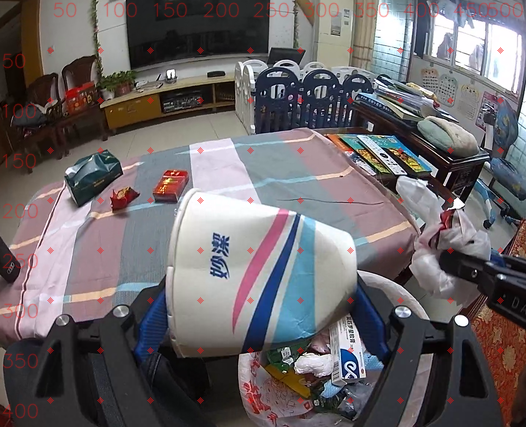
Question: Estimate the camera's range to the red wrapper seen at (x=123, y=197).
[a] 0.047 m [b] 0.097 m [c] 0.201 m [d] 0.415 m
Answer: d

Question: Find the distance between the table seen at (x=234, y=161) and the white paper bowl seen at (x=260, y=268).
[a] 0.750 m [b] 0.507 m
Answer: b

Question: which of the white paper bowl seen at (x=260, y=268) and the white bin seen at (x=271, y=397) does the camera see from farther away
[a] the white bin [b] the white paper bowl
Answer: a

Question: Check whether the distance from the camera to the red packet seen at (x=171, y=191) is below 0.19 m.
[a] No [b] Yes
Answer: a

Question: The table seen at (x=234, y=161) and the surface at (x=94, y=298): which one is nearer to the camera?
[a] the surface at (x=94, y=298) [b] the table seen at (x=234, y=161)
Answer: a

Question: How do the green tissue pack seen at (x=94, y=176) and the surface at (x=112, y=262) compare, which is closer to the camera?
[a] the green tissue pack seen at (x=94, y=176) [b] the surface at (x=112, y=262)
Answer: b

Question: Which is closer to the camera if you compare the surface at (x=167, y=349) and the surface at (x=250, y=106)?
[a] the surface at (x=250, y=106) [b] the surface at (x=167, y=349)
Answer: b

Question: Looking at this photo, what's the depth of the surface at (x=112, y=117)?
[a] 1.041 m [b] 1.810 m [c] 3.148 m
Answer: b

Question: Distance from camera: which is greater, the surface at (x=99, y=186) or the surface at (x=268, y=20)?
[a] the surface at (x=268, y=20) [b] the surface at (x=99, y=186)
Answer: a

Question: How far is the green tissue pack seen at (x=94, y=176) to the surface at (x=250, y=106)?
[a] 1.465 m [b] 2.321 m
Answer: a

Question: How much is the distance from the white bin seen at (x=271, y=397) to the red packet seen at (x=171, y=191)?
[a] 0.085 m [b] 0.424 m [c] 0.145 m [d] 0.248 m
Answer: b

